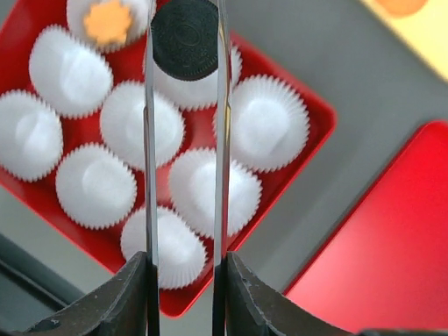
Prompt: how far is the yellow tray at <437, 26> off the gripper centerline, left or right?
Response: Right: 0.196 m

Prompt: How far does the hand have to reach forward to get level with the yellow tray at <437, 26>?
Response: Around 0.205 m

